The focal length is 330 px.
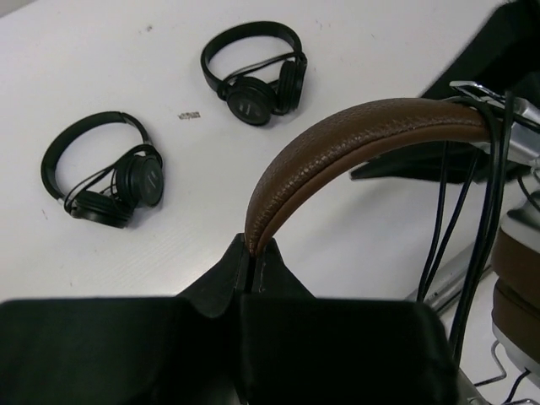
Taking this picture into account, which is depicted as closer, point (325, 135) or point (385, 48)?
point (325, 135)

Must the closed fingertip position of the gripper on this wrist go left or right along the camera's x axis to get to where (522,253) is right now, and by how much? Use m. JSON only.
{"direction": "right", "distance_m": 0.121}

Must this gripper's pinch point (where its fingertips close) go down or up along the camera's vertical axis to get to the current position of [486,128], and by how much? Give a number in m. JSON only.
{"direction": "up", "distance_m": 0.042}

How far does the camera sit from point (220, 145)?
475mm

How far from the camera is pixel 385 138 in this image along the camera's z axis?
0.102m

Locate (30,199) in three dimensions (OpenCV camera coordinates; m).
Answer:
(-0.325, -0.008, 0.446)

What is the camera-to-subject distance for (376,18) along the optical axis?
0.538 meters

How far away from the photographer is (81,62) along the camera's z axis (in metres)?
0.497

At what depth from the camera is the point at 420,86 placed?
1.679ft

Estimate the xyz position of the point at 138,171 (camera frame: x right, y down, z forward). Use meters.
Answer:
(-0.157, -0.040, 0.395)

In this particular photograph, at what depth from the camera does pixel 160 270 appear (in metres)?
0.432

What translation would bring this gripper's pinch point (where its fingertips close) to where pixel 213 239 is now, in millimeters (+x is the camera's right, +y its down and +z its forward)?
(-70, 28, 295)

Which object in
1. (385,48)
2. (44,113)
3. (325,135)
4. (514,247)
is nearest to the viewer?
(325,135)

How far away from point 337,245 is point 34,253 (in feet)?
1.313

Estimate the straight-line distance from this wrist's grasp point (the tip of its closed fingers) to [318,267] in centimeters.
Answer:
30.7

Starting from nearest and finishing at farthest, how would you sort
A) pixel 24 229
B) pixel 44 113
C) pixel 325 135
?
pixel 325 135
pixel 24 229
pixel 44 113

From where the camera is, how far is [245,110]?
45.5 centimetres

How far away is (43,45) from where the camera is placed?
0.501m

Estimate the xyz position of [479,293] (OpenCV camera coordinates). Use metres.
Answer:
(0.277, 0.116, 0.434)

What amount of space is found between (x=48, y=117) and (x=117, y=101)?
0.100 metres

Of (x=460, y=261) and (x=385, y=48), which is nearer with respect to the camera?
(x=460, y=261)

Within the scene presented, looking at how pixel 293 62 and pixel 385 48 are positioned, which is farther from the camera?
pixel 385 48

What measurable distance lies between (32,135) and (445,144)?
0.526m

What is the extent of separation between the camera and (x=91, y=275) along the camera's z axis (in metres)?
0.426

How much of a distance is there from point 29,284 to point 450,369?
51.4 centimetres

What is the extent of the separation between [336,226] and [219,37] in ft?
1.079

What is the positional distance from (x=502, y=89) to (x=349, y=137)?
0.403 ft
